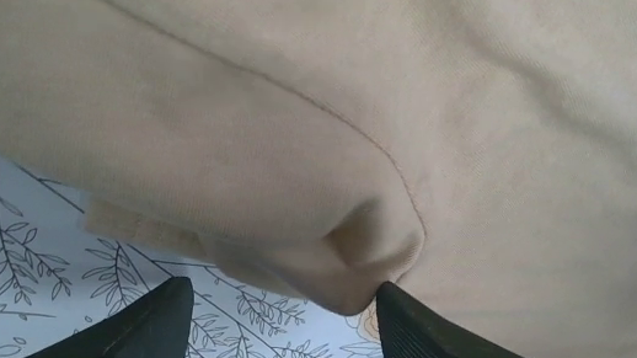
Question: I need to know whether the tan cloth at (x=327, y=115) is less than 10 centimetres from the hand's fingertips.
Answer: yes

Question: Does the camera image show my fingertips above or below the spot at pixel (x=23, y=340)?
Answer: above

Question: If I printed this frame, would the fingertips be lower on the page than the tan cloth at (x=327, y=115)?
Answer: yes

